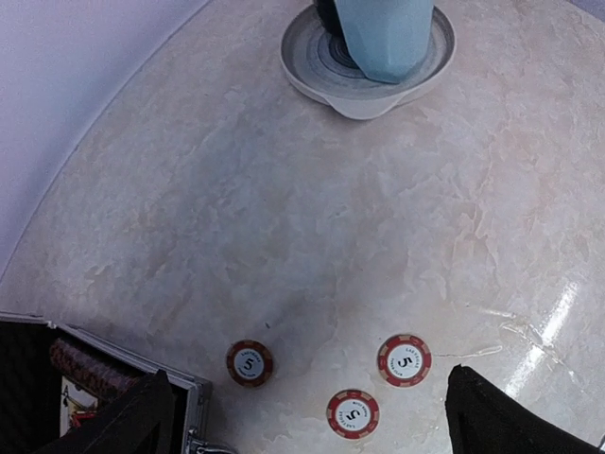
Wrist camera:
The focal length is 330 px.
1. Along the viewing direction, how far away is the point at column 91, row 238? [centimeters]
Close to 35.1 cm.
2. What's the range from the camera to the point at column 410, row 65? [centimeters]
Somewhere near 25.6 cm.
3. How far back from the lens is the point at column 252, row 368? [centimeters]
The camera is 25.3 cm from the point at column 252, row 368.
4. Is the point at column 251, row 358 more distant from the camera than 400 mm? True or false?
false
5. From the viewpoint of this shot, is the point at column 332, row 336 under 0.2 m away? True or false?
false
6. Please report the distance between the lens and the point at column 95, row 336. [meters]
0.305 m from the camera.
